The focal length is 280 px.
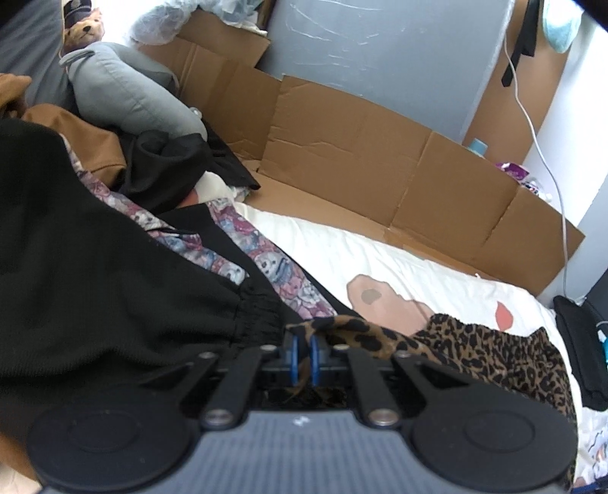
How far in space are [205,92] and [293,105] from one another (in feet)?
0.574

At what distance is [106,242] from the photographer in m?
0.225

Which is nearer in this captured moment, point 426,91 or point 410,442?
point 410,442

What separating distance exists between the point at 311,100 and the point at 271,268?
345mm

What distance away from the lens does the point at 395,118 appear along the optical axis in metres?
0.429

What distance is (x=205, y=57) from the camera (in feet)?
1.294

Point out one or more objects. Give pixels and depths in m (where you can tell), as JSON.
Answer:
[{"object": "black bag", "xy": [581, 341]}, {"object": "teddy bear", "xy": [85, 29]}, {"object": "grey pillow", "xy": [129, 94], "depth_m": 0.246}]

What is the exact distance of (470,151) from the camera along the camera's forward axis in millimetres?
409

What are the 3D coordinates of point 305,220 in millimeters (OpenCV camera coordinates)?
(5, -73, 432)

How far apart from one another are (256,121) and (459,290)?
49.0cm

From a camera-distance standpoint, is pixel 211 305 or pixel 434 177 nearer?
pixel 211 305

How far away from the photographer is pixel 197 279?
0.243 m

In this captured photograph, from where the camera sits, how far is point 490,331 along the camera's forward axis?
0.963 feet

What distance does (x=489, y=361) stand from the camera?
268 millimetres

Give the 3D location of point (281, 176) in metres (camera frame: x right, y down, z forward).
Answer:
(-0.044, -0.187, 0.554)

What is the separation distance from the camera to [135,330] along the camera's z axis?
19.9cm

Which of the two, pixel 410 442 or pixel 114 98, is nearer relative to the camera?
pixel 410 442

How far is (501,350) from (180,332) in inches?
14.48
